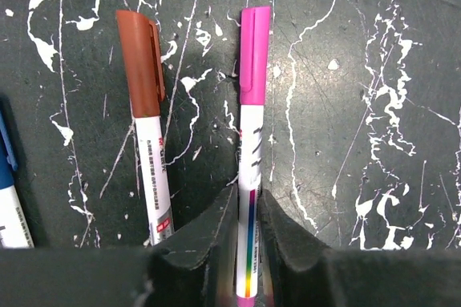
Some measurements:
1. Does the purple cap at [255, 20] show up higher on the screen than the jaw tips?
Yes.
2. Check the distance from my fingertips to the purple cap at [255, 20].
It measures 76 millimeters.
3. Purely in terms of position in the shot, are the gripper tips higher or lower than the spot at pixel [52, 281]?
In the shot, the gripper tips appear higher than the spot at pixel [52, 281].
